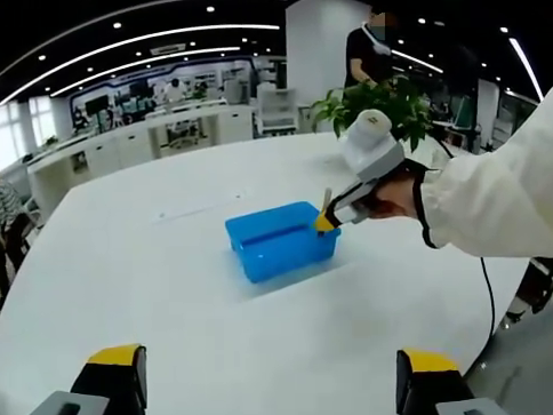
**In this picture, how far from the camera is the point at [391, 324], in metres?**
0.276 metres

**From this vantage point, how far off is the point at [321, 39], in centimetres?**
245.5 centimetres

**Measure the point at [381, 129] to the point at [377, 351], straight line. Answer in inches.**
10.4 inches

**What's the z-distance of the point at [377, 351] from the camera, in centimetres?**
24.2 centimetres

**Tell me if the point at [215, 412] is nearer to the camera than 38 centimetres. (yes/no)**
yes

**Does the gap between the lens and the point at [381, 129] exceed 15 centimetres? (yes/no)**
yes

